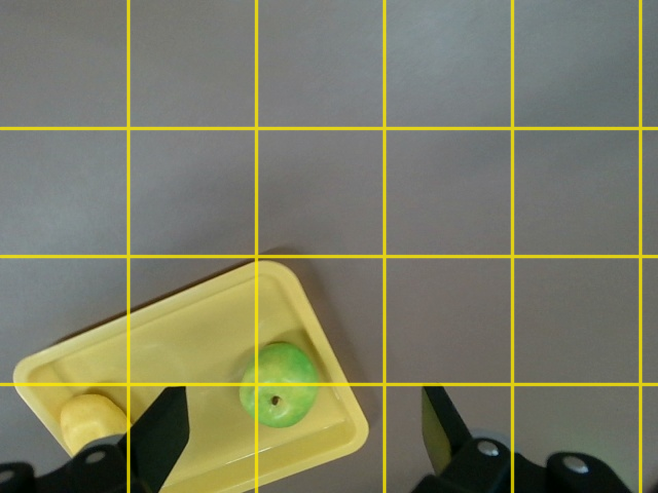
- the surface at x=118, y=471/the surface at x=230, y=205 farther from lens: surface at x=230, y=205
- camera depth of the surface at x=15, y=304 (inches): 16.7
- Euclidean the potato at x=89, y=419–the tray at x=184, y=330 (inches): 5.2
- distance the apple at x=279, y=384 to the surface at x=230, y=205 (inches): 7.2
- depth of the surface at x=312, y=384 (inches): 16.0
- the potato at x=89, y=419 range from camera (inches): 16.5
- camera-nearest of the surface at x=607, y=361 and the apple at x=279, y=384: apple at x=279, y=384
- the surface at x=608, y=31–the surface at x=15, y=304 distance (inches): 25.7
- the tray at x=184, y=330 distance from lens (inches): 17.3
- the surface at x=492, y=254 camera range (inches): 16.8
